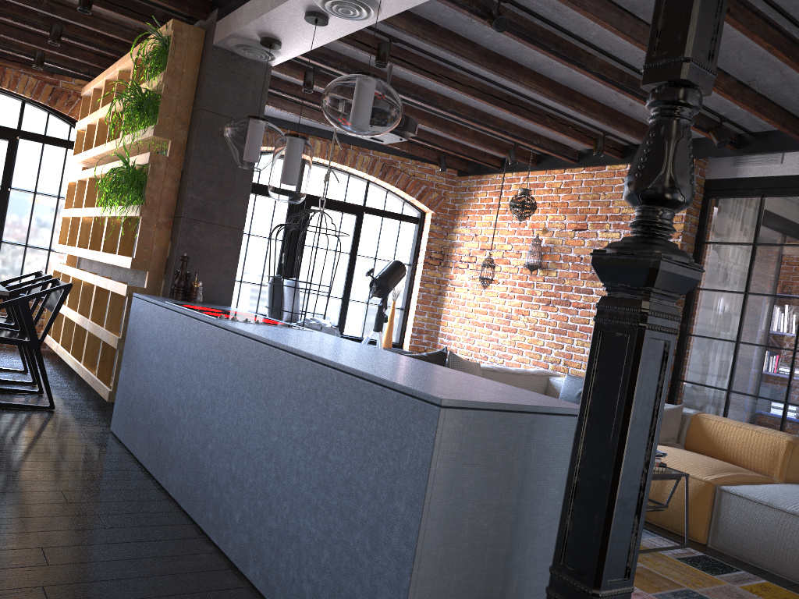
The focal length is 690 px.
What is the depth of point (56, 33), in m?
5.177
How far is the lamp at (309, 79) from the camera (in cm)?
528.9
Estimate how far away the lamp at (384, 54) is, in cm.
445.1
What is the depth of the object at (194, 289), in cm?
418.7
